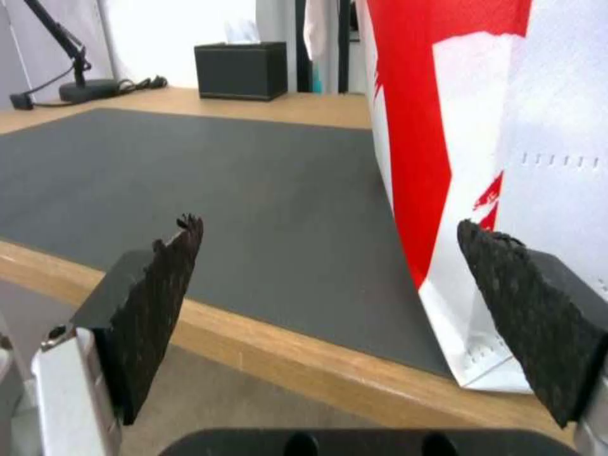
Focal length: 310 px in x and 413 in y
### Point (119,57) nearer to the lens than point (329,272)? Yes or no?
no

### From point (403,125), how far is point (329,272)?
roughly 0.112 m

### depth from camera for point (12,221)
roughly 0.335 m

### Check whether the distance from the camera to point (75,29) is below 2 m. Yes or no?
yes

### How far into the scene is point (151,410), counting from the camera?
roughly 1.163 m

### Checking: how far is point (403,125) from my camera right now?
roughly 0.191 m

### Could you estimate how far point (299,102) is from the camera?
roughly 0.728 m

